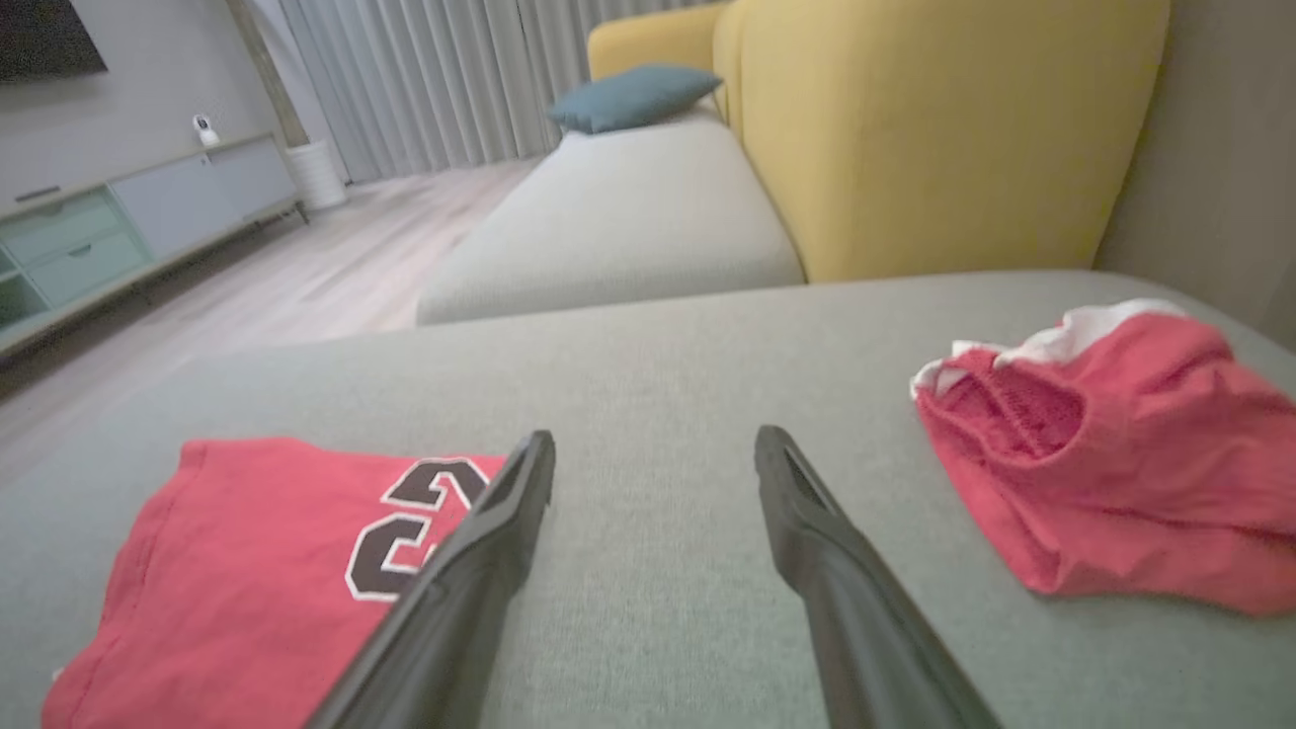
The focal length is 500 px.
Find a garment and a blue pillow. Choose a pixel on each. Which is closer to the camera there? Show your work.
Garment: pixel (1114, 436), depth: about 19.3 cm
Blue pillow: pixel (636, 97), depth: about 155.0 cm
Depths: 19.3 < 155.0
Answer: garment
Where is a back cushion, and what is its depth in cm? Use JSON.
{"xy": [943, 114], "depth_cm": 47.2}
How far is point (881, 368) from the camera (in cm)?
33.8
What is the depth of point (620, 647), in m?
0.217
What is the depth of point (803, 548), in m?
0.082
